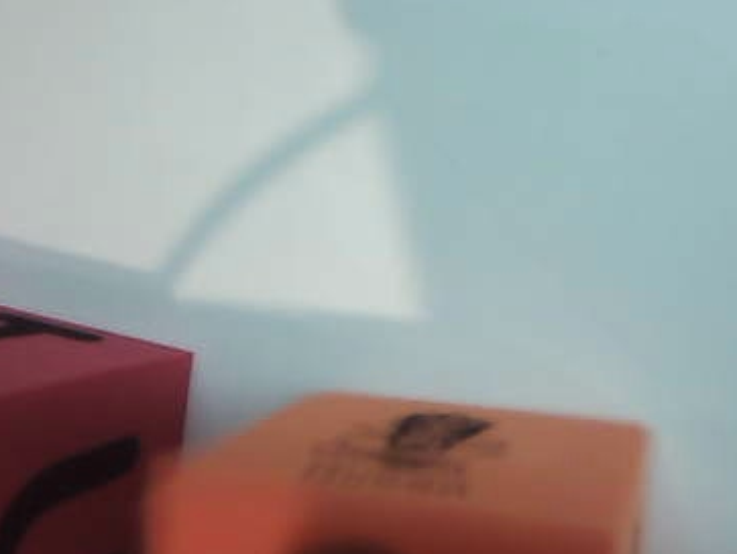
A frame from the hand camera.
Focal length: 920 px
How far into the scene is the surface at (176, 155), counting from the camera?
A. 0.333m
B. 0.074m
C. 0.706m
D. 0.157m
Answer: D.
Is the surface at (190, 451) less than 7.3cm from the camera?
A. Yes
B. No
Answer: B.
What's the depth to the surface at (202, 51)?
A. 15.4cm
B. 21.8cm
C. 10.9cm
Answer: A.
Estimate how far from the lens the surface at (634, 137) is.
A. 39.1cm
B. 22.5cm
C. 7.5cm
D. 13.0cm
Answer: D.
